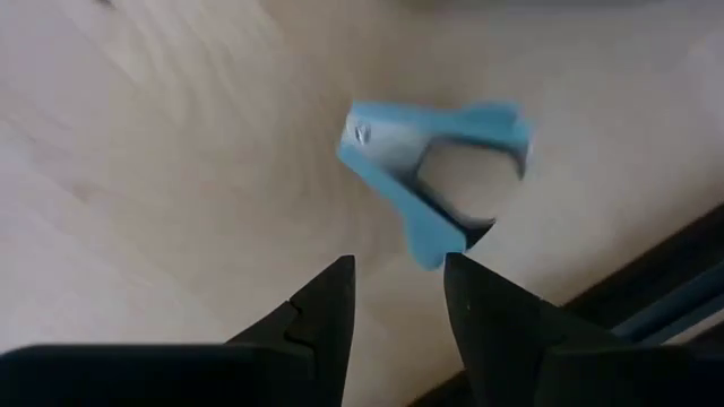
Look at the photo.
Query: For the dark frame rail located at [668, 305] to come early in a sideways sweep across the picture, which side should the sweep start on, right or left?
Result: Right.
Query: If someone meant to list the light-blue stapler remover located at [390, 149] and the dark frame rail located at [668, 305] from right to left but mistakenly went left to right, which would they name first, the dark frame rail located at [668, 305] or the light-blue stapler remover located at [390, 149]?
Result: The light-blue stapler remover.
Query: If objects were handed over in order from the top of the image to the bottom, which of the dark frame rail located at [668, 305] or the light-blue stapler remover located at [390, 149] would be handed over last?
Result: The dark frame rail.
